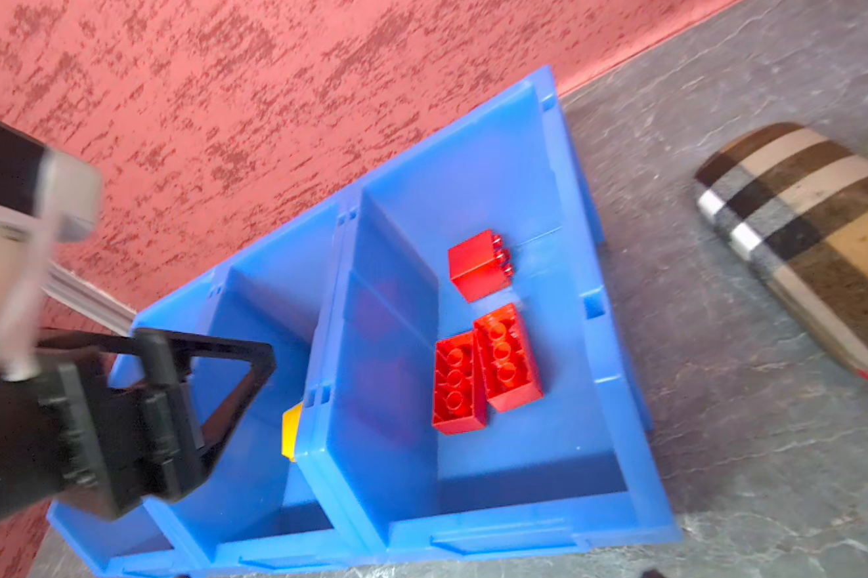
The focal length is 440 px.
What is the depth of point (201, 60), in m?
0.451
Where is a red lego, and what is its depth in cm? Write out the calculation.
Pixel: (478, 259)
Opposite edges: (451, 281), (508, 252)
Size in the image = sqrt((508 - 451)^2 + (281 - 252)^2) = 64 px
Real size: about 4.7 cm
Depth = focal length * real size / size in the image = 440 * 4.7 / 64 = 32.3 cm
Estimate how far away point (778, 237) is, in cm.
22.4
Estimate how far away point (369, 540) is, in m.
0.241
